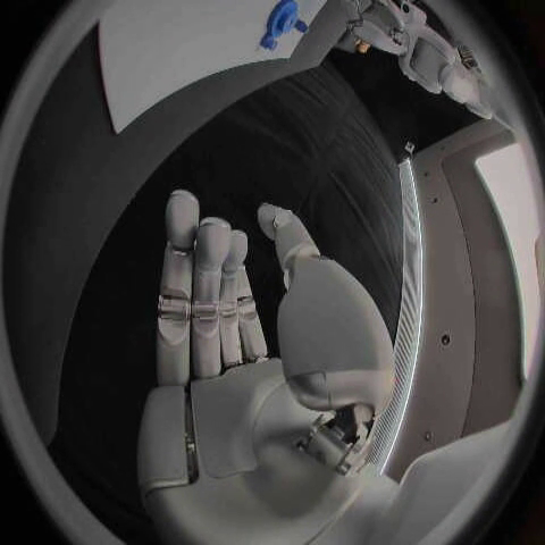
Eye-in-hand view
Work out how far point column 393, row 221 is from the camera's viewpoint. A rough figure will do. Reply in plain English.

The distance from the camera to point column 393, row 221 comes out to 54 inches.

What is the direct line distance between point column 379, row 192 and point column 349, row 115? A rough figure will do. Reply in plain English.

The Euclidean distance from point column 379, row 192 to point column 349, row 115 measures 32 inches.

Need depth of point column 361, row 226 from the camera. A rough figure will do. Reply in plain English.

From the lens, point column 361, row 226 is about 41 inches away.

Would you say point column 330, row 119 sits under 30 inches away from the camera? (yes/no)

No.

